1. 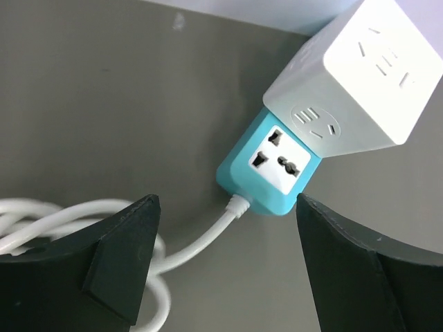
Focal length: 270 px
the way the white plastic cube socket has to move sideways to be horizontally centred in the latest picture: left.
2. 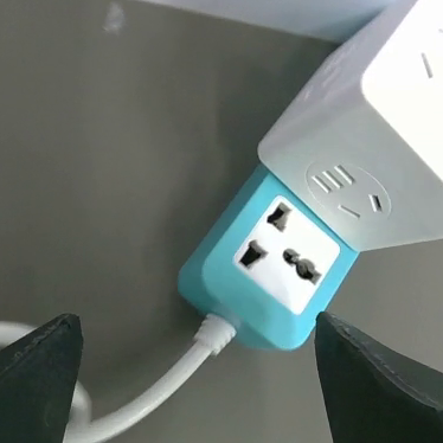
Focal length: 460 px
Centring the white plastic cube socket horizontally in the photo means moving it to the left.
